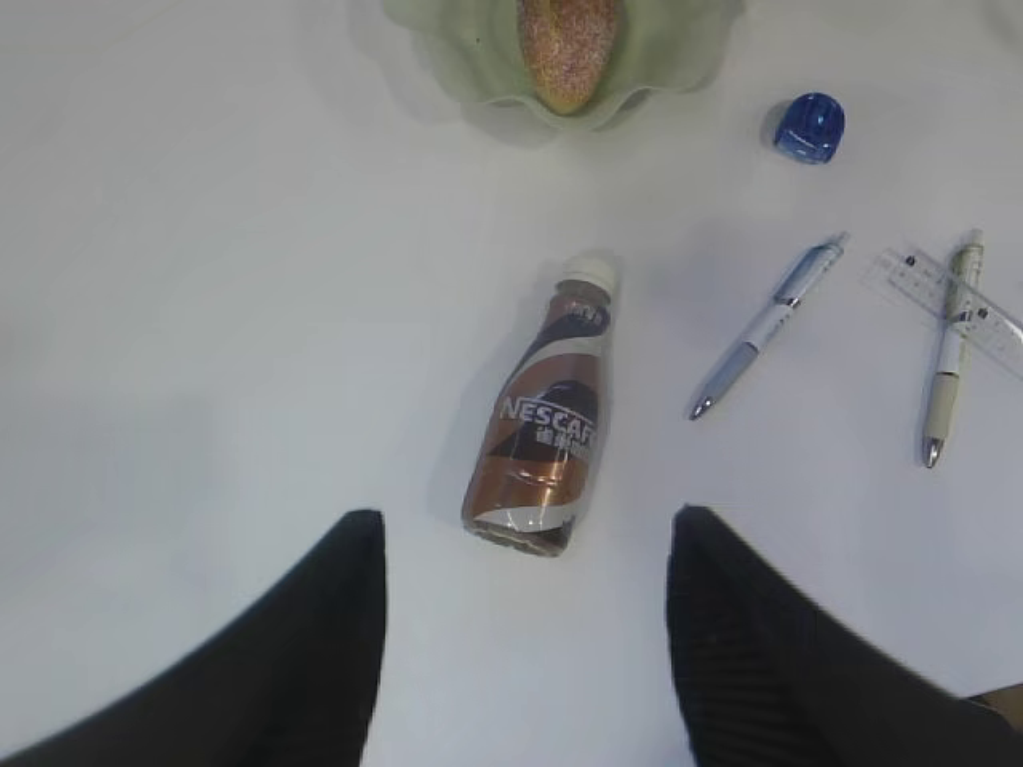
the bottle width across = 55 mm
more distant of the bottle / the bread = the bread
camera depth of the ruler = 470 mm
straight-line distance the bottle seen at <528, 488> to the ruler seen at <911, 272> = 270 mm
